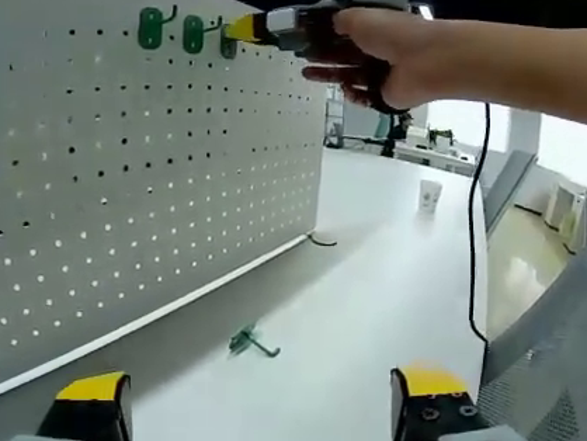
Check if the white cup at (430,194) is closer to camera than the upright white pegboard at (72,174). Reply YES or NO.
NO.
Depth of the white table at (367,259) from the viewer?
51.0 centimeters.
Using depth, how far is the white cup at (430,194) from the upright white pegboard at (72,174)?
85.9 centimeters.
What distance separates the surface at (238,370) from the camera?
25.9 centimeters.
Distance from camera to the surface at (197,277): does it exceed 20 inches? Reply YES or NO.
NO.
